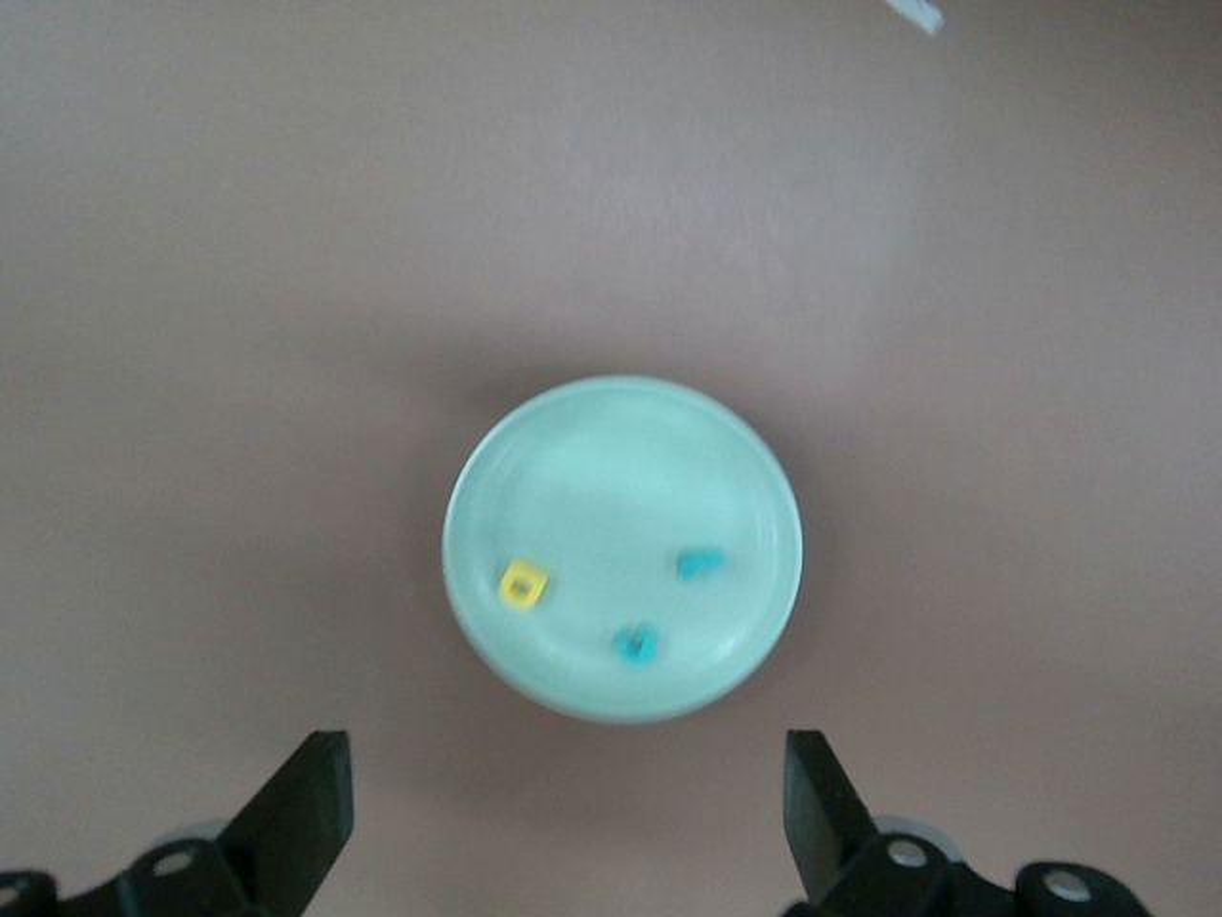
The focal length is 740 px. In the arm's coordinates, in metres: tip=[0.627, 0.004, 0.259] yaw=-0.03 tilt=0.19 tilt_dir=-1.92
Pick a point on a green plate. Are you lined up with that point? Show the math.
Green plate: pixel (621, 488)
Where the gripper would land: (626, 454)
Error right in the picture: about -0.002 m
Error up in the picture: about -0.020 m
Picture right, in the arm's axes = (cos(yaw), sin(yaw)) = (cos(-0.03), sin(-0.03)) = (1.000, -0.030)
Picture up, in the arm's axes = (-sin(yaw), cos(yaw)) = (0.030, 1.000)
Move = error right * picture right + error up * picture up = -0.002 * (1.000, -0.030) + (-0.020) * (0.030, 1.000) = (-0.003, -0.020) m
Target = tip + move = (0.627, 0.004) + (-0.003, -0.020) = (0.624, -0.016) m
Distance to move = sqrt((-0.003)^2 + (-0.020)^2) = 0.02022 m
Lined up (within 0.02 m)? 0.02022 >= 0.02, so no
